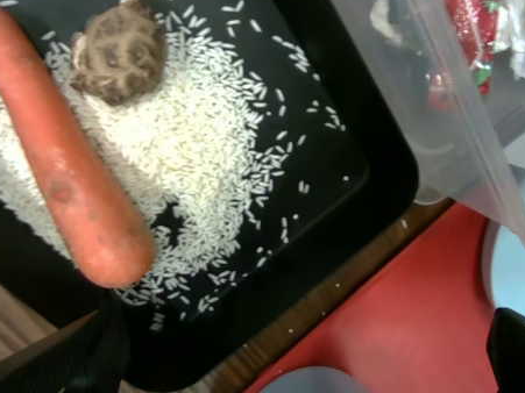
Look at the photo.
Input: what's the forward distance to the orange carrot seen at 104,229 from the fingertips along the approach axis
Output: 7.1 centimetres
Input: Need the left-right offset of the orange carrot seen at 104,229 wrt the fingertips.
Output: 8.9 centimetres left
